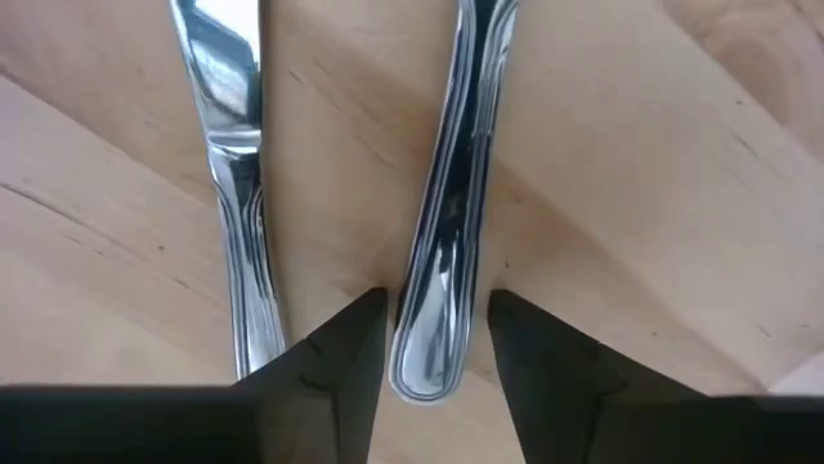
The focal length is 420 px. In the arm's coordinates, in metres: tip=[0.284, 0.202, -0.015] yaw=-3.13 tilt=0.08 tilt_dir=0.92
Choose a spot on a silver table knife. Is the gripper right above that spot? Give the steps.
Silver table knife: at (215, 23)
Going straight down, the gripper lands at: (448, 305)
Offset right in the picture ≈ -0.046 m
Offset up in the picture ≈ 0.066 m
Picture right, in the arm's axes = (cos(yaw), sin(yaw)) = (cos(-3.13), sin(-3.13)) = (-1.000, -0.012)
Picture up, in the arm's axes = (-sin(yaw), cos(yaw)) = (0.012, -1.000)
Move = offset right × picture right + offset up × picture up = -0.046 × (-1.000, -0.012) + 0.066 × (0.012, -1.000) = (0.047, -0.065) m
New position = tip + move = (0.284, 0.202) + (0.047, -0.065) = (0.331, 0.137) m
Distance to move = √(0.047² + (-0.065)²) = 0.080 m
Lined up (within 0.02 m)? 0.080 ≥ 0.02, so no
